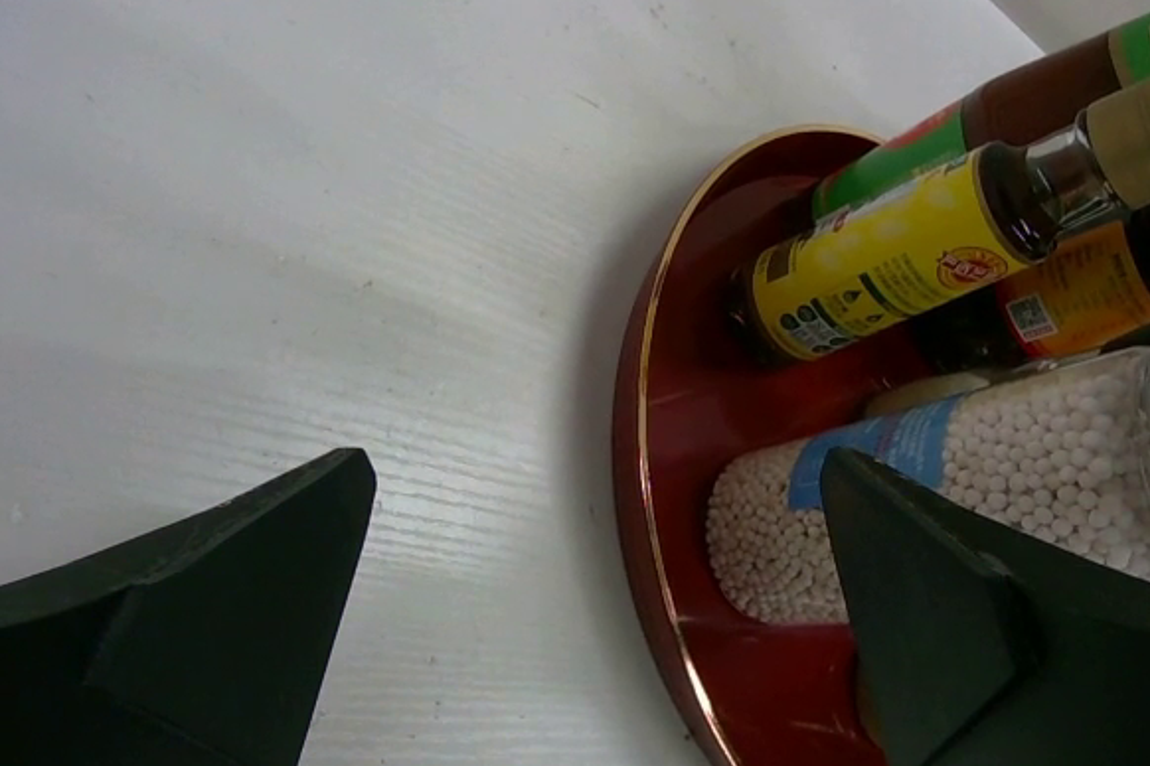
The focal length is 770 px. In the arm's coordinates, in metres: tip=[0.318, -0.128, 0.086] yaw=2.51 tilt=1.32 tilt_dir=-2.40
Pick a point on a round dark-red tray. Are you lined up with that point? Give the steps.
Round dark-red tray: at (761, 693)
Going straight down, the gripper lands at: (436, 524)
Offset right in the picture ~ 0.116 m
Offset up in the picture ~ -0.044 m
Picture right, in the arm's axes = (cos(yaw), sin(yaw)) = (cos(2.51), sin(2.51)) = (-0.807, 0.590)
Picture up, in the arm's axes = (-sin(yaw), cos(yaw)) = (-0.590, -0.807)
Move = offset right * picture right + offset up * picture up = 0.116 * (-0.807, 0.590) + (-0.044) * (-0.590, -0.807) = (-0.068, 0.104) m
Goal = tip + move = (0.318, -0.128) + (-0.068, 0.104) = (0.250, -0.024) m
Length of the move = sqrt((-0.068)**2 + 0.104**2) = 0.124 m
Lined up (within 0.02 m)? 0.124 >= 0.02, so no
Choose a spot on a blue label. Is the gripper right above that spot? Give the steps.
Blue label: at (905, 439)
Going straight down, the gripper lands at: (436, 524)
Offset right in the picture ~ 0.089 m
Offset up in the picture ~ 0.018 m
Picture right, in the arm's axes = (cos(yaw), sin(yaw)) = (cos(2.51), sin(2.51)) = (-0.807, 0.590)
Picture up, in the arm's axes = (-sin(yaw), cos(yaw)) = (-0.590, -0.807)
Move = offset right * picture right + offset up * picture up = 0.089 * (-0.807, 0.590) + 0.018 * (-0.590, -0.807) = (-0.082, 0.038) m
Goal = tip + move = (0.318, -0.128) + (-0.082, 0.038) = (0.236, -0.090) m
Length of the move = sqrt((-0.082)**2 + 0.038**2) = 0.090 m
Lined up (within 0.02 m)? 0.090 >= 0.02, so no
